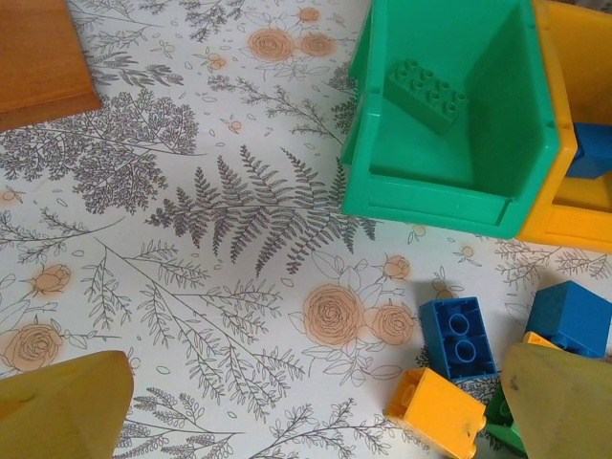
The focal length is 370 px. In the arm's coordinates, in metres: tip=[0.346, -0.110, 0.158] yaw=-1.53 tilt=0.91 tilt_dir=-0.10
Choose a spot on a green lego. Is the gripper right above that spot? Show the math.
Green lego: at (426, 94)
Spot straight below the gripper: (273, 389)
Gap right in the image: about 0.115 m
Gap up in the image: about 0.220 m
Image right, in the arm's axes = (cos(yaw), sin(yaw)) = (cos(-1.53), sin(-1.53)) = (0.041, -0.999)
Image up, in the arm's axes = (-sin(yaw), cos(yaw)) = (0.999, 0.041)
Move = gap right * image right + gap up * image up = 0.115 * (0.041, -0.999) + 0.220 * (0.999, 0.041) = (0.224, -0.106) m
Target = tip + move = (0.346, -0.110) + (0.224, -0.106) = (0.570, -0.216) m
Length of the move = sqrt(0.224^2 + (-0.106)^2) = 0.248 m
Lined up (within 0.02 m)? 0.248 >= 0.02, so no
